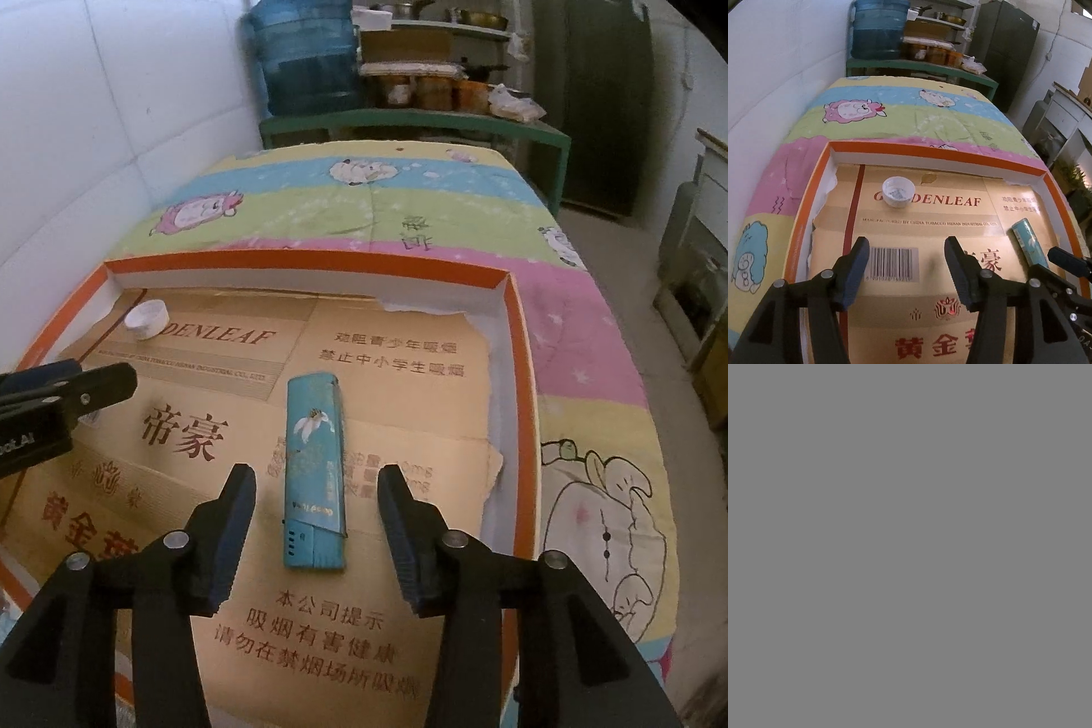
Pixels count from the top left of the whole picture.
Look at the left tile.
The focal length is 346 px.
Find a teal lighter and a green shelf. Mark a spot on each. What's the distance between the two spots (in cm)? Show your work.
Teal lighter: pixel (315, 468), depth ≈ 12.7 cm
Green shelf: pixel (416, 120), depth ≈ 63.5 cm
Gap across the image ≈ 70.2 cm
Depth gap = 63.5 − 12.7 = 50.8 cm
Total distance = √(gap across the image² + depth gap²) = √(70.2² + 50.8²) = 86.7 cm
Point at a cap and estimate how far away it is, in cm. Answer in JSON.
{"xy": [147, 318], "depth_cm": 20.6}
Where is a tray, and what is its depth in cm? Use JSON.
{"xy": [521, 358], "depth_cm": 12.9}
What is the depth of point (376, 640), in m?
0.096
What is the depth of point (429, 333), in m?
0.178
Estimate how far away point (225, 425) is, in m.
0.155
